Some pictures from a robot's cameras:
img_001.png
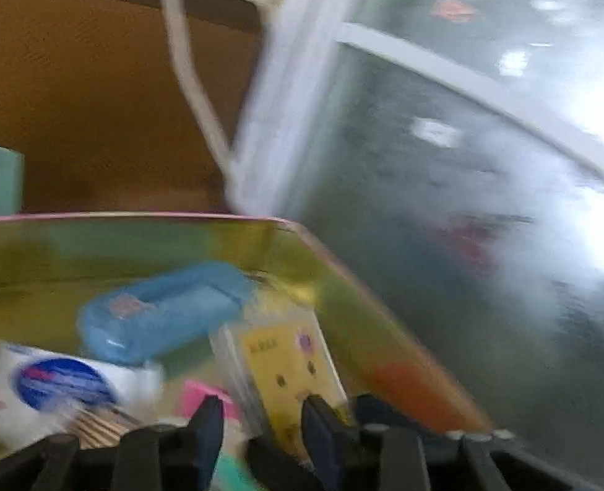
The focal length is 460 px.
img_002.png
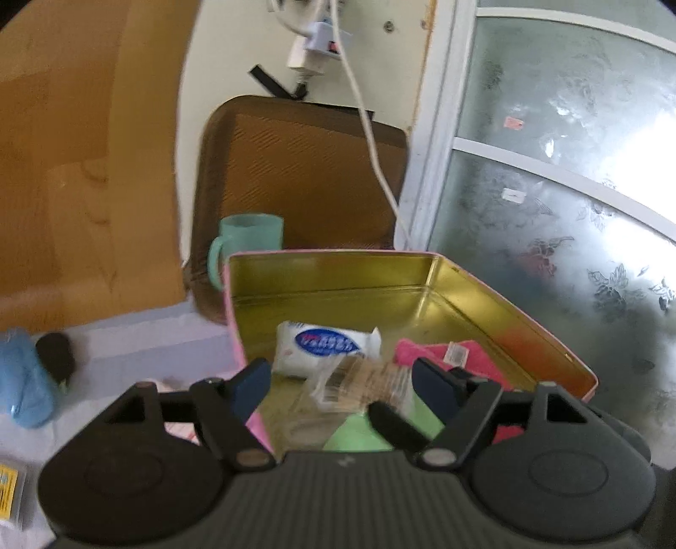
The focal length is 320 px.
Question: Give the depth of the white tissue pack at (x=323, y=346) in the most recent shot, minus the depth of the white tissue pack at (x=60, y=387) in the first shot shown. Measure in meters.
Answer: 0.08 m.

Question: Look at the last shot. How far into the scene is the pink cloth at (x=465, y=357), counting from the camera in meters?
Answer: 0.32 m.

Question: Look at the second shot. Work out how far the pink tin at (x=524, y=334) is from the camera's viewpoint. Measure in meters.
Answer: 0.32 m.

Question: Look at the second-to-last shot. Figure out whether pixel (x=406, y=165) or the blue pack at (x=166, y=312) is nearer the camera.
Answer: The blue pack at (x=166, y=312).

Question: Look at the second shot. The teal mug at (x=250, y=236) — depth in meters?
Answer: 0.35 m.

